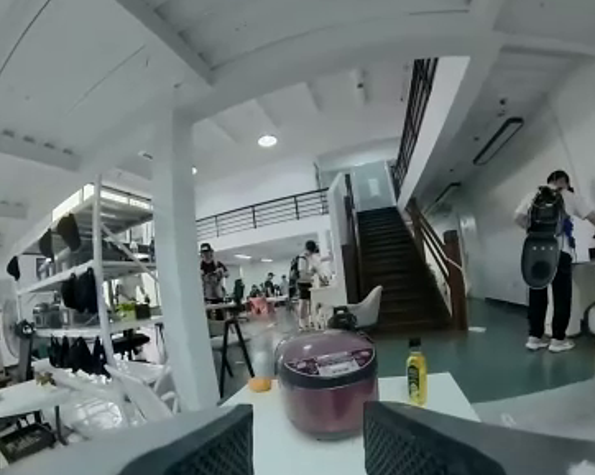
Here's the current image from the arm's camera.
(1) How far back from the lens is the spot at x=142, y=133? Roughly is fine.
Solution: 6 ft.
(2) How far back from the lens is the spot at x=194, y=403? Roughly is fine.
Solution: 5 ft.
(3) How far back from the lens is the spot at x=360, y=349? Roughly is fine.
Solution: 2 ft.
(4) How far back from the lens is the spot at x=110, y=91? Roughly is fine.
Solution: 5 ft.
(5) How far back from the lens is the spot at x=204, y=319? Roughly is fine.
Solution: 6 ft.
